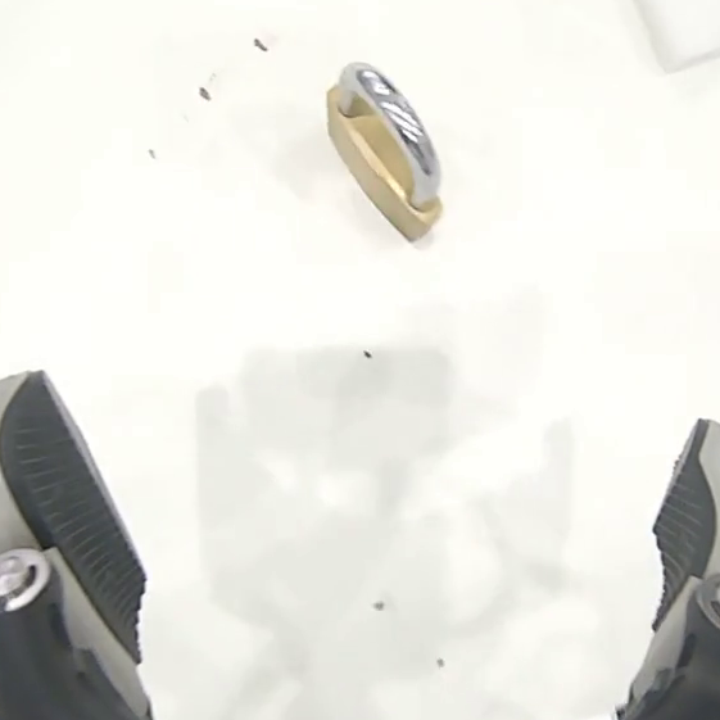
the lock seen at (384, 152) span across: 25 mm.
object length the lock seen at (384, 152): 50 mm.
